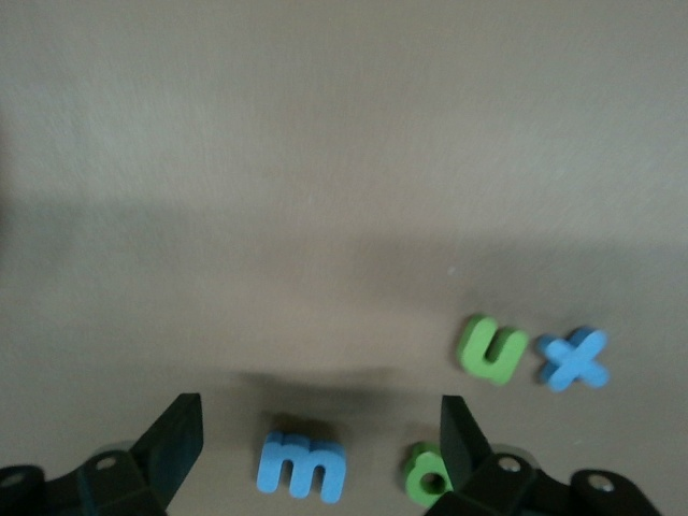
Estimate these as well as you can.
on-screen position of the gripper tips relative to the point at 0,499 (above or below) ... above
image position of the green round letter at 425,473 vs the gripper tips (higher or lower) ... lower
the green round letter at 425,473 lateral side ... right
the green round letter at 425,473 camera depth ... 7 inches
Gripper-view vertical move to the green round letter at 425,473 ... down
